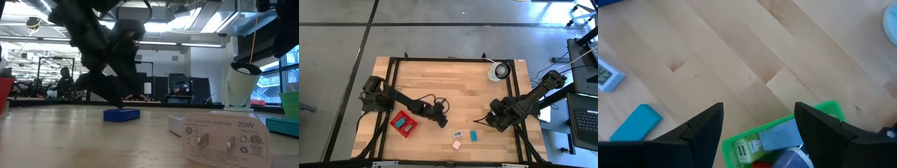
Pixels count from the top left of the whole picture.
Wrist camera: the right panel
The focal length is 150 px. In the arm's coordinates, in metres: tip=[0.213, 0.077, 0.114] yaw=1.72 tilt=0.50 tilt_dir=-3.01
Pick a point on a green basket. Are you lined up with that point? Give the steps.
Green basket: at (831, 109)
Spot straight below the gripper: (753, 107)
Offset right in the picture ≈ 0.098 m
Offset up in the picture ≈ -0.003 m
Picture right, in the arm's axes = (cos(yaw), sin(yaw)) = (cos(1.72), sin(1.72)) = (-0.149, 0.989)
Picture up, in the arm's axes = (-sin(yaw), cos(yaw)) = (-0.989, -0.149)
Move = offset right * picture right + offset up * picture up = 0.098 * (-0.149, 0.989) + (-0.003) * (-0.989, -0.149) = (-0.012, 0.097) m
Target = tip + move = (0.213, 0.077) + (-0.012, 0.097) = (0.201, 0.174) m
Length of the move = sqrt((-0.012)^2 + 0.097^2) = 0.098 m
Lined up (within 0.02 m)? 0.098 >= 0.02, so no
